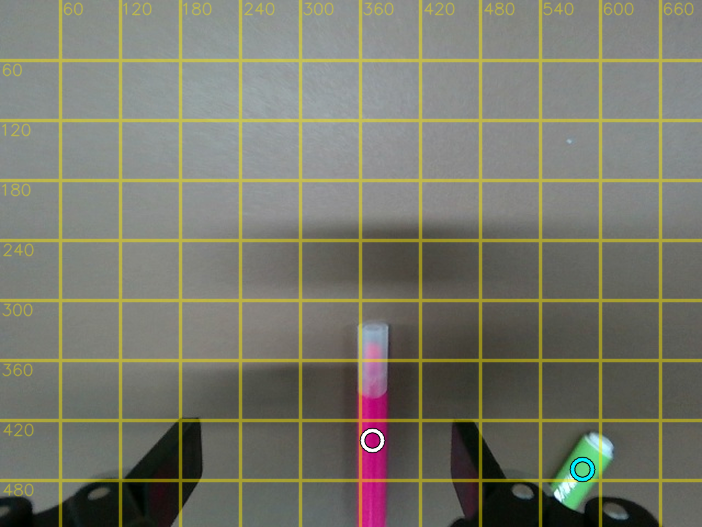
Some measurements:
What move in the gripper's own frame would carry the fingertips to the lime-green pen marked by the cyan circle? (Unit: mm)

130 right, then 48 down, then 53 forward

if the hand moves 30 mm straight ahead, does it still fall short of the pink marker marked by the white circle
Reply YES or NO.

YES

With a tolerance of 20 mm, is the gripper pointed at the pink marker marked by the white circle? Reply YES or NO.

NO

